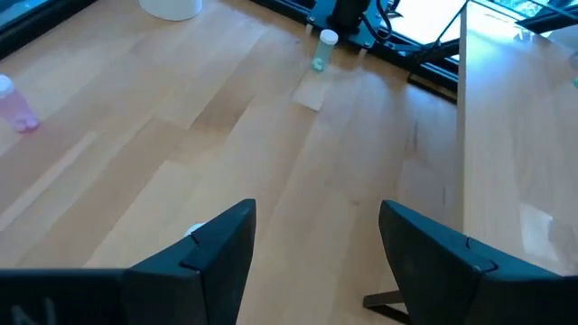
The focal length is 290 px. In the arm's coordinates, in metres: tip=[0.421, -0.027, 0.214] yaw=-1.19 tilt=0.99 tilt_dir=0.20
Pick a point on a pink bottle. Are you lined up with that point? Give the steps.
Pink bottle: pixel (14, 103)
Where the gripper would land, going straight down: (243, 309)
Gap right in the picture ≈ -0.252 m
Gap up in the picture ≈ 0.170 m
Picture right, in the arm's axes = (cos(yaw), sin(yaw)) = (cos(-1.19), sin(-1.19)) = (0.372, -0.928)
Picture up, in the arm's axes = (-sin(yaw), cos(yaw)) = (0.928, 0.372)
Move = gap right * picture right + gap up * picture up = -0.252 * (0.372, -0.928) + 0.170 * (0.928, 0.372) = (0.064, 0.297) m
New position = tip + move = (0.421, -0.027) + (0.064, 0.297) = (0.485, 0.270) m
Distance to move = sqrt(0.064^2 + 0.297^2) = 0.304 m
Lined up (within 0.02 m)? 0.304 >= 0.02, so no
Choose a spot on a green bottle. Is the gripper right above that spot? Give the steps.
Green bottle: pixel (322, 50)
Where the gripper would land, going straight down: (243, 309)
Gap right in the picture ≈ 0.079 m
Gap up in the picture ≈ 0.359 m
Picture right, in the arm's axes = (cos(yaw), sin(yaw)) = (cos(-1.19), sin(-1.19)) = (0.372, -0.928)
Picture up, in the arm's axes = (-sin(yaw), cos(yaw)) = (0.928, 0.372)
Move = gap right * picture right + gap up * picture up = 0.079 * (0.372, -0.928) + 0.359 * (0.928, 0.372) = (0.363, 0.060) m
New position = tip + move = (0.421, -0.027) + (0.363, 0.060) = (0.784, 0.033) m
Distance to move = sqrt(0.363^2 + 0.060^2) = 0.368 m
Lined up (within 0.02 m)? 0.368 >= 0.02, so no
